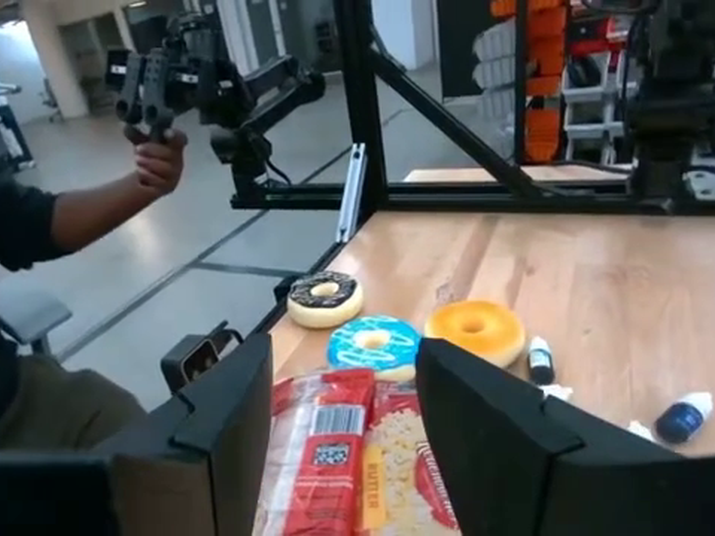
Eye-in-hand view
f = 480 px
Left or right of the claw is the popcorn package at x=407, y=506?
right
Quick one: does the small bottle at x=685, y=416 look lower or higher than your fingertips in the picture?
lower
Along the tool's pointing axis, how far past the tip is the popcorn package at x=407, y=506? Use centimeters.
about 11.7 cm
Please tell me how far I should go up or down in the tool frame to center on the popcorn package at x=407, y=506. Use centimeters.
down by 17.1 cm
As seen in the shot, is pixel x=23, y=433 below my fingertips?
yes
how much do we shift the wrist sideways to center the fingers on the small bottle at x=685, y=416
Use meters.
right by 0.242 m
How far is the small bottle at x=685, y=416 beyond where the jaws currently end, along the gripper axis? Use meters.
about 0.161 m
